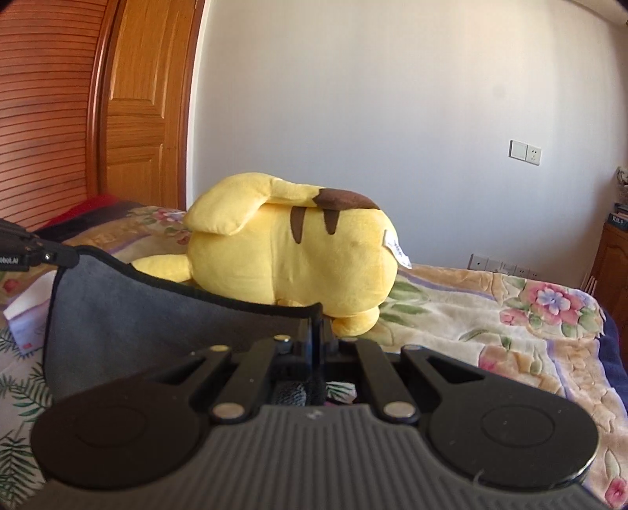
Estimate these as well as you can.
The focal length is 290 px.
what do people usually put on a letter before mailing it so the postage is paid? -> a stamp
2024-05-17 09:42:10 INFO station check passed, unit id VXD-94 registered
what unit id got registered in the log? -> VXD-94
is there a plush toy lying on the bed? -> yes, there is
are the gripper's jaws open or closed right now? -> closed
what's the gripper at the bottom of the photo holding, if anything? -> a grey piece with black edging
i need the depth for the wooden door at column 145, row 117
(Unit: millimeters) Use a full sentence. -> The wooden door at column 145, row 117 has a depth from the camera of 1234 mm.
